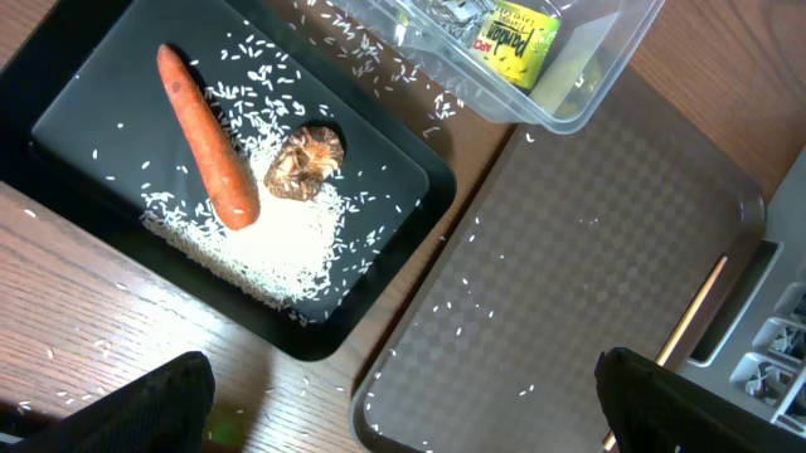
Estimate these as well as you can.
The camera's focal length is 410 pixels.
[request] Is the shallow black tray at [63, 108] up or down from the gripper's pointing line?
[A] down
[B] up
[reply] B
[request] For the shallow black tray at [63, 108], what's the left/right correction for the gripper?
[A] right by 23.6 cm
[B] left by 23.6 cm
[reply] B
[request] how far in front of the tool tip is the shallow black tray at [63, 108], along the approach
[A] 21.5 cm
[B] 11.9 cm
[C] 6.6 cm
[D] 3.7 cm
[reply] A
